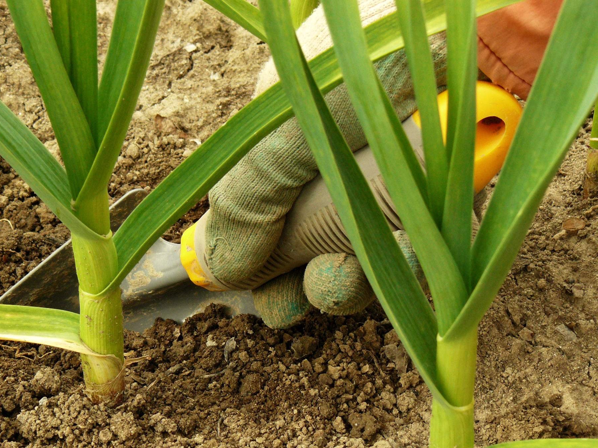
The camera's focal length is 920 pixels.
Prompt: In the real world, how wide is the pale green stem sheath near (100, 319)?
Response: 1.5 cm.

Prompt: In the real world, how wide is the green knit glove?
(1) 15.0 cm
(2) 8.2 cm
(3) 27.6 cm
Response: (2) 8.2 cm

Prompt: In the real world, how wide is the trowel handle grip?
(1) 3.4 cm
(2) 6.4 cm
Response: (1) 3.4 cm

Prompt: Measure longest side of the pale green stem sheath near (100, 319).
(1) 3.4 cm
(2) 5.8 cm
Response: (2) 5.8 cm

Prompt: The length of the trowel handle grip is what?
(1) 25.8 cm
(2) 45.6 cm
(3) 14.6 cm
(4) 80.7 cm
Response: (3) 14.6 cm

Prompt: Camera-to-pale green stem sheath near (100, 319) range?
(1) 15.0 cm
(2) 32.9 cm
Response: (2) 32.9 cm

